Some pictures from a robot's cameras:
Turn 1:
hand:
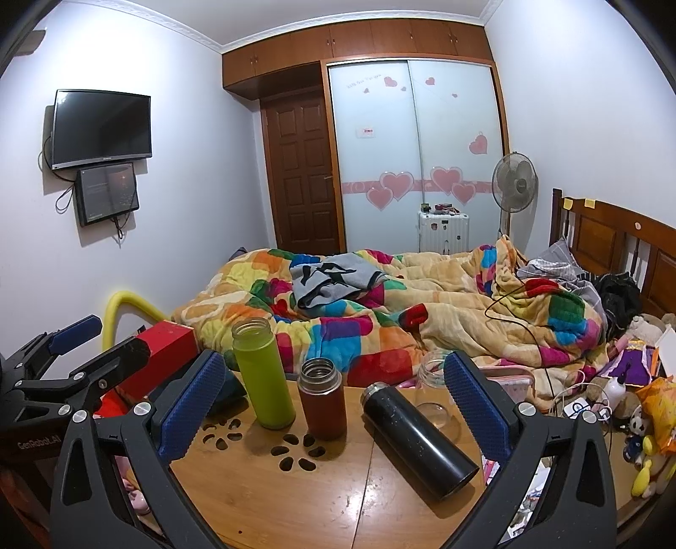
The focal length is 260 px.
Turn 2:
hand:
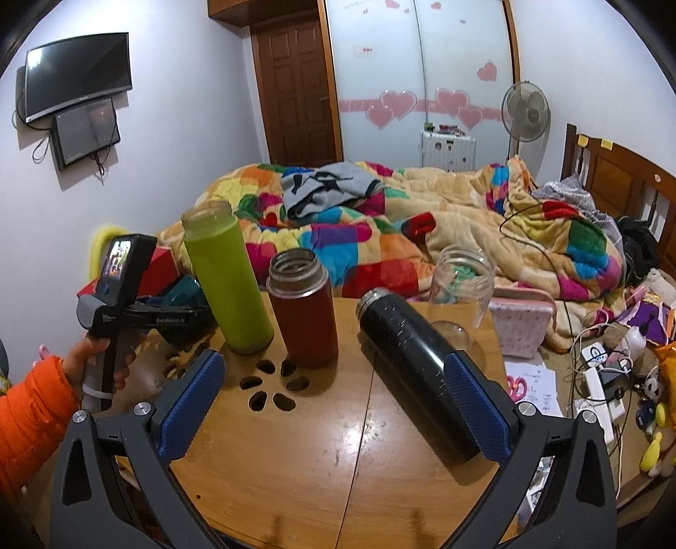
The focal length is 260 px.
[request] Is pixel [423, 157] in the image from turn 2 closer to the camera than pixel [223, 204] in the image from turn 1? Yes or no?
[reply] yes
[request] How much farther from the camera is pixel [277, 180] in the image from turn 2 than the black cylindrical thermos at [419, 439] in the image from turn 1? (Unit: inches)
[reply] 31 in
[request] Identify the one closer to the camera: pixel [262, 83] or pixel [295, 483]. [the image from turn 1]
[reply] pixel [295, 483]
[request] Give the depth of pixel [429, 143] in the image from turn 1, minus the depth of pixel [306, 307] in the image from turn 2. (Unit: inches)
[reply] 62 in
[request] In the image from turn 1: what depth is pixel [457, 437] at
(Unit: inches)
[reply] about 12 in
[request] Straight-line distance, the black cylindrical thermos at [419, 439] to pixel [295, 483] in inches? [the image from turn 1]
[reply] about 7 in
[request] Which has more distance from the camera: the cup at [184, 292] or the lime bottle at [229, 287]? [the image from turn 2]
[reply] the cup
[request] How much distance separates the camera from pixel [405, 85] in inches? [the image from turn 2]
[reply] about 59 in
